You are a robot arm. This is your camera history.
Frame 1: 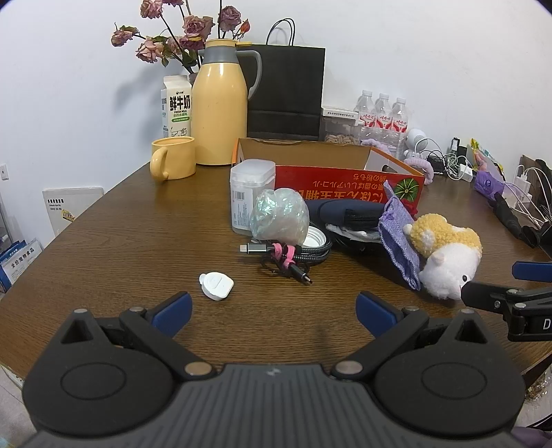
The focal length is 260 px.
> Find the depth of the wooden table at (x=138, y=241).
29.7 cm.
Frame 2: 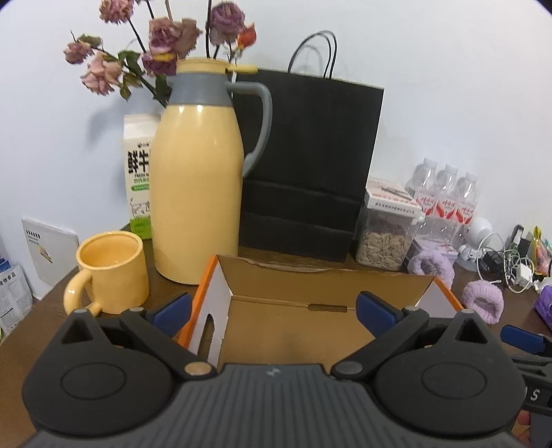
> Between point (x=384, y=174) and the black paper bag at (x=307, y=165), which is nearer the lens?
The black paper bag at (x=307, y=165).
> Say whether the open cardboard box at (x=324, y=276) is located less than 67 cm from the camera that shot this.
Yes.
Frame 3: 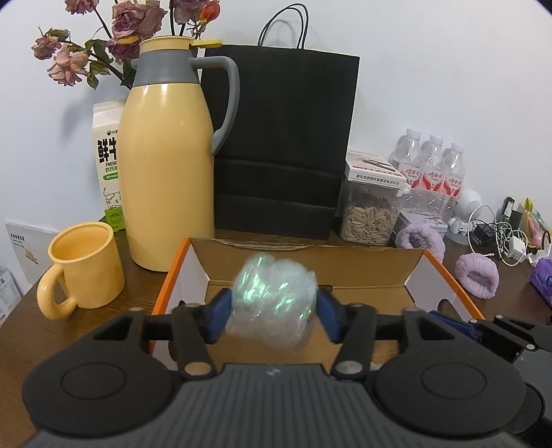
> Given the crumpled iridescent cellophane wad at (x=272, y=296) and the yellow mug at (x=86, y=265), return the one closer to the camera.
The crumpled iridescent cellophane wad.
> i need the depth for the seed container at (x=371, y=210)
42.6 cm.
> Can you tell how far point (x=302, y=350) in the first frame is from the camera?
18.2 cm.
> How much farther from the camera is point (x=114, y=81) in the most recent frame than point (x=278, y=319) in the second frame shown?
11.2 cm.
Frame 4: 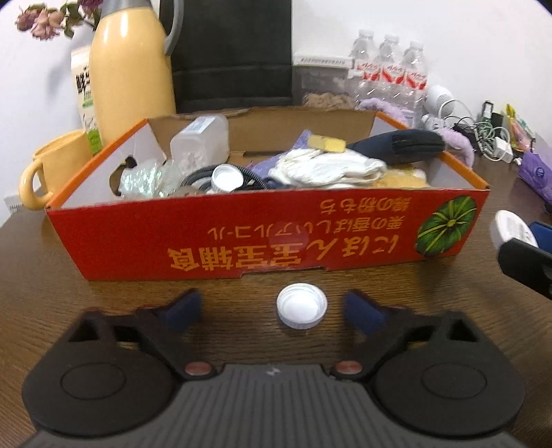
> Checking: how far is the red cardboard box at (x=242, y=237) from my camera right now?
14.8 cm.
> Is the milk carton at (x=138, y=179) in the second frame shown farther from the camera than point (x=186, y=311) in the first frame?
Yes.
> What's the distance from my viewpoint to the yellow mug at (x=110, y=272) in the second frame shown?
25.2 cm.
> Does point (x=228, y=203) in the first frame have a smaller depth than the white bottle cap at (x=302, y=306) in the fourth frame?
No.
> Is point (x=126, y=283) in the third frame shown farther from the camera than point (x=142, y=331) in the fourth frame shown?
Yes.
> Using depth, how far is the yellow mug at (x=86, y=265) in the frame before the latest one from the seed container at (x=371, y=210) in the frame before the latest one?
43.3 cm.
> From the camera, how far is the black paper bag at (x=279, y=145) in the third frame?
40.5 cm.
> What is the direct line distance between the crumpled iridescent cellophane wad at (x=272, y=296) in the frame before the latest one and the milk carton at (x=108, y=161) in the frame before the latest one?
38.3 cm.
